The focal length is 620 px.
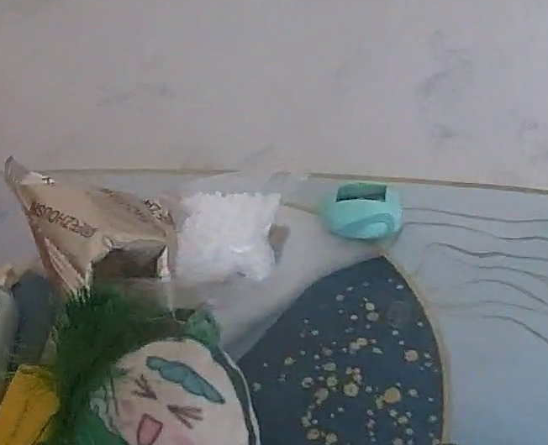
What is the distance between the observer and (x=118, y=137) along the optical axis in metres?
0.413

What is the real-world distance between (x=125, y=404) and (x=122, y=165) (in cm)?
21.8

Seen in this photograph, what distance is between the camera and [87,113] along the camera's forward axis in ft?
1.463

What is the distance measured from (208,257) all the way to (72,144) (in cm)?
18.8

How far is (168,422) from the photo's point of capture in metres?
0.188

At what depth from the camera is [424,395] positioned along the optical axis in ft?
0.767

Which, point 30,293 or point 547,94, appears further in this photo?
point 547,94

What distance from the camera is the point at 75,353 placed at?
221 millimetres

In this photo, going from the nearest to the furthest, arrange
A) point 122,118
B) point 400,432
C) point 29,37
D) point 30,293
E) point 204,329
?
1. point 204,329
2. point 400,432
3. point 30,293
4. point 122,118
5. point 29,37

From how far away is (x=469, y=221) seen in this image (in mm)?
295

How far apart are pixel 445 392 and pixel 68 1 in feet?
1.967

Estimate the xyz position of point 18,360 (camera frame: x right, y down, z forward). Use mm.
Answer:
(-126, 66, 285)

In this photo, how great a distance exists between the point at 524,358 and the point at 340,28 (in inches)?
11.99

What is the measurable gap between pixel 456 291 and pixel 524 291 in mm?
31

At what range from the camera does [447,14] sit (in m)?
0.448

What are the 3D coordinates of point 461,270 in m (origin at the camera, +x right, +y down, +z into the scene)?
(0.085, 0.021, 0.276)

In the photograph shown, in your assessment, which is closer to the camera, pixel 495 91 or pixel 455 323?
pixel 455 323

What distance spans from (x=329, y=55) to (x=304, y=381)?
260 mm

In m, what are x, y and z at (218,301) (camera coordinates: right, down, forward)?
(-0.026, 0.036, 0.290)

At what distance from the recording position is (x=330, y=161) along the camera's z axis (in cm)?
34.7

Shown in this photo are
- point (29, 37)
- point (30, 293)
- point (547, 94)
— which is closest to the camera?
point (30, 293)

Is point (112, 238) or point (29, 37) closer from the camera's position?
point (112, 238)

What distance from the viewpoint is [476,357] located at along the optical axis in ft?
0.794
